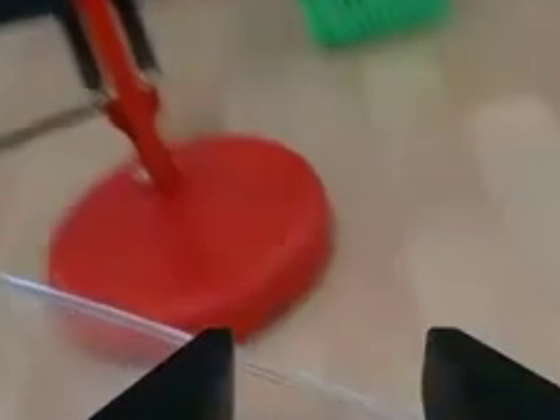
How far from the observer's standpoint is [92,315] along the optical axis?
1.242ft

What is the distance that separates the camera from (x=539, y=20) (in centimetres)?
53.4

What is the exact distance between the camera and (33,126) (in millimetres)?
584

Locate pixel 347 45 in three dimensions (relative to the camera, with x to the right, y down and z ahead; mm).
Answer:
(47, -116, 567)

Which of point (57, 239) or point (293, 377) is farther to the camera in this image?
point (57, 239)

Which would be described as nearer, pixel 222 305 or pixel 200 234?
pixel 222 305

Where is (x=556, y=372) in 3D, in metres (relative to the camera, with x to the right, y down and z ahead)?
(0.109, 0.064, 0.316)

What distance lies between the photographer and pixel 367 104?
0.500m

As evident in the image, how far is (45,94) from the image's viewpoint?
62.2 centimetres

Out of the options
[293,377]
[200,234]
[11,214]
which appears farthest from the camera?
[11,214]

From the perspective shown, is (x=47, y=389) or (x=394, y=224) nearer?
(x=47, y=389)

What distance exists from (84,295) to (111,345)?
2.7 cm

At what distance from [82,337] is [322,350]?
4.74 inches

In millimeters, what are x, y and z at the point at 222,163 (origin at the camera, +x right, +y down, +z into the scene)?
(-32, -25, 433)

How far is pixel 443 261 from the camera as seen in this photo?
0.379m

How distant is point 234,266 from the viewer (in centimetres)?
36.8

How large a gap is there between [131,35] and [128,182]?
0.108 metres

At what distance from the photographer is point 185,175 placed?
0.428 meters

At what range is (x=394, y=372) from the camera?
0.335m

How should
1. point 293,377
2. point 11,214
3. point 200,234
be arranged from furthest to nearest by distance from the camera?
point 11,214 > point 200,234 > point 293,377

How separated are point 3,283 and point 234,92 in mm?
208

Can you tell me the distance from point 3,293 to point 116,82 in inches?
6.33

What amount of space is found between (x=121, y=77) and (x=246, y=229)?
0.312 ft
